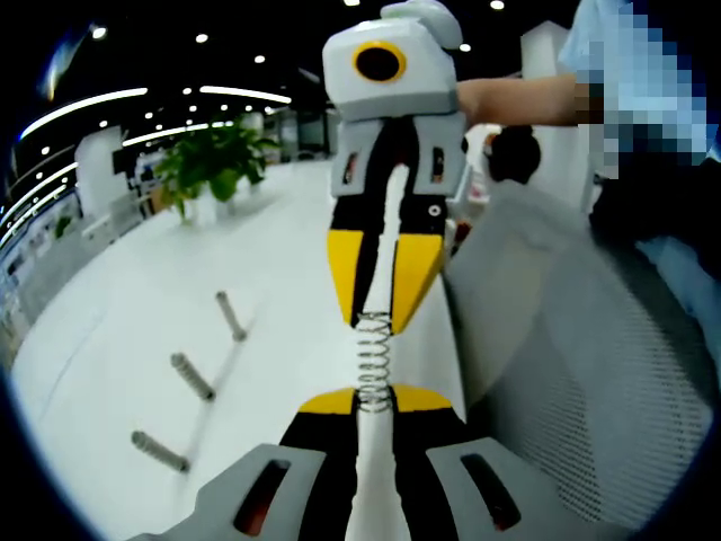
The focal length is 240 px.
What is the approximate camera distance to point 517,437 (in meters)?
0.13

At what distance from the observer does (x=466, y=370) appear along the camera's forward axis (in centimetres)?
21.1

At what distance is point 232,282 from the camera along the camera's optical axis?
0.32 metres

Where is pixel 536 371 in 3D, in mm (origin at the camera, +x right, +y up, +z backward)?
(137, -77, -147)

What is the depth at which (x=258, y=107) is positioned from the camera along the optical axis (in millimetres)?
4119

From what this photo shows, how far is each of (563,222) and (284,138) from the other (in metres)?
5.58

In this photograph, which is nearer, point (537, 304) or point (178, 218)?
point (537, 304)

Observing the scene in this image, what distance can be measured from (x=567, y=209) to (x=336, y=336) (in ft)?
0.87

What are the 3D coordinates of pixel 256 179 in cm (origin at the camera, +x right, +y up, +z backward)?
(-31.8, 27.5, -59.2)

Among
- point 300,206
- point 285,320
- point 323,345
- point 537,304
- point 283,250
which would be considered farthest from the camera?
point 300,206

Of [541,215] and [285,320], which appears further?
[285,320]

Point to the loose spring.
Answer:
(372, 356)

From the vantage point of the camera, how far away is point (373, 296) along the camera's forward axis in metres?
0.29

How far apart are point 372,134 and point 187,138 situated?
1.972ft

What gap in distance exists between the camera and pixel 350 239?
118 mm

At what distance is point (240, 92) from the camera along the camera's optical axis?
3.47m

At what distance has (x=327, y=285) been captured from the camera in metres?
0.31

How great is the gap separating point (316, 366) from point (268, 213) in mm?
497
